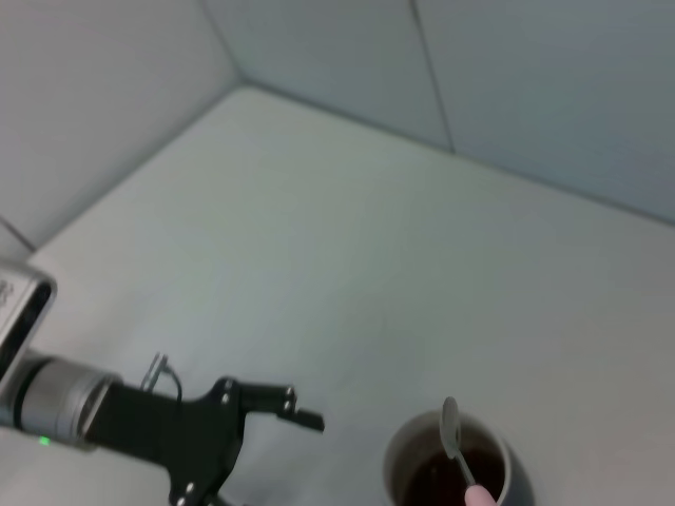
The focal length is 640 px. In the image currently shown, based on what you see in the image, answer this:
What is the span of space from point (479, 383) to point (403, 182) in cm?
26.1

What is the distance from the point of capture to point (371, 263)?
0.626 m

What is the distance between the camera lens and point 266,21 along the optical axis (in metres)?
0.756

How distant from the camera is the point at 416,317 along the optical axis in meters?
0.566

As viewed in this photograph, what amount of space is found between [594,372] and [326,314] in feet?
0.782

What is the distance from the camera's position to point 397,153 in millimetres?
728

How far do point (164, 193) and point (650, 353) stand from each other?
593 mm

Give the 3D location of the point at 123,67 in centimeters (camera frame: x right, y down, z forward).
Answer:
(-28.2, -23.9, 82.4)

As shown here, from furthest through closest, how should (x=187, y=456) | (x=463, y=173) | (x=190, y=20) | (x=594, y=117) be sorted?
1. (x=190, y=20)
2. (x=463, y=173)
3. (x=594, y=117)
4. (x=187, y=456)

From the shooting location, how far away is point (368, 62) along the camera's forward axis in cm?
67.5

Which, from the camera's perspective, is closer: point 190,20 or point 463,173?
point 463,173

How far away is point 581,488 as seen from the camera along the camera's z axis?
16.98 inches

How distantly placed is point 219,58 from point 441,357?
23.27 inches

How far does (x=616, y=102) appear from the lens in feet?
1.621

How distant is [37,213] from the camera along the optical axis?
32.17 inches

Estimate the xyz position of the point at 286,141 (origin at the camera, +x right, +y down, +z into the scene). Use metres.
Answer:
(-0.074, -0.144, 0.812)

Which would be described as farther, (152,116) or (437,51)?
(152,116)

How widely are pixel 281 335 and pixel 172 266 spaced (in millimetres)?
190

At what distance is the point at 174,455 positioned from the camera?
0.410 m

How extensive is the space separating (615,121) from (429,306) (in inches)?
8.39

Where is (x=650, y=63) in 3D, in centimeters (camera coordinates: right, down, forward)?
(21.3, -13.3, 44.9)

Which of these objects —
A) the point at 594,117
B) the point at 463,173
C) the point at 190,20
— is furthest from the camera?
the point at 190,20

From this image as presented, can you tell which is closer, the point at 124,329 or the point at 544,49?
the point at 544,49
